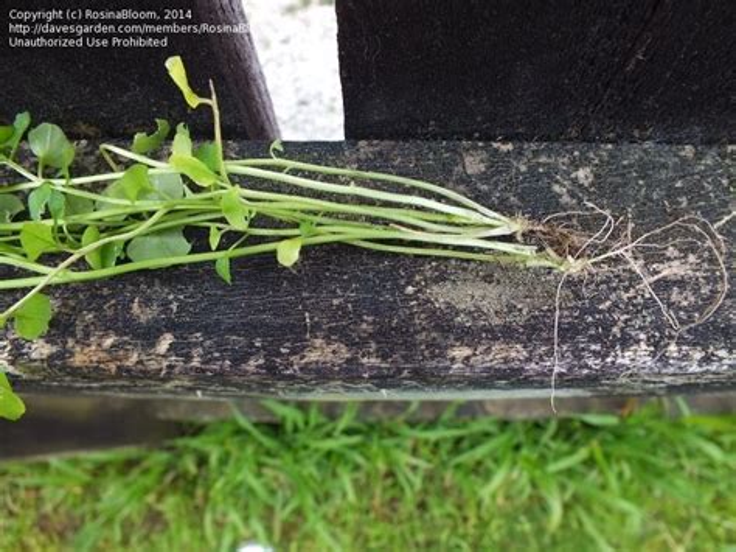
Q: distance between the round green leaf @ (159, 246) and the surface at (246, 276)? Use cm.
3cm
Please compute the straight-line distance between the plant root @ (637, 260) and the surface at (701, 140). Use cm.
6cm
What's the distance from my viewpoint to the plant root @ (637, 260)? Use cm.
45cm
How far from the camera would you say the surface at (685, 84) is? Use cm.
45cm
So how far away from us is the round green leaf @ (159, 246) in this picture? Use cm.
44cm
